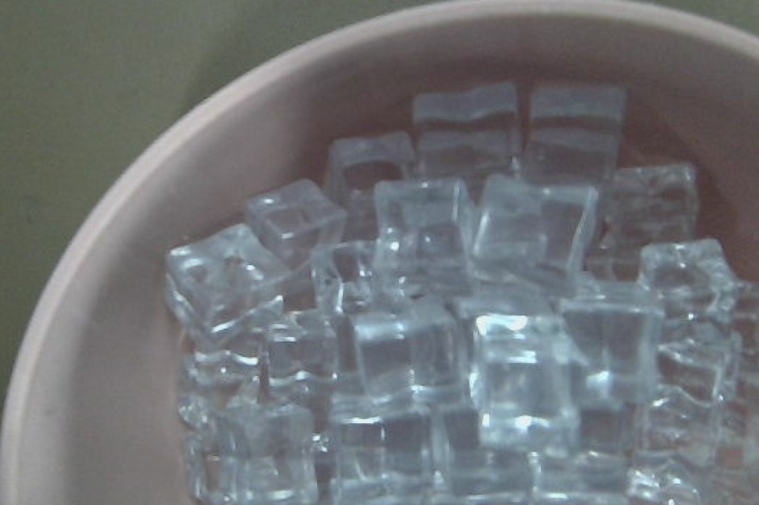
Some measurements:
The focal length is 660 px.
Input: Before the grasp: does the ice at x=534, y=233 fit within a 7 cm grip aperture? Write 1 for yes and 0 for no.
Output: 1
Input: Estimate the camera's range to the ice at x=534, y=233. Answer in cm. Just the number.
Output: 15.4
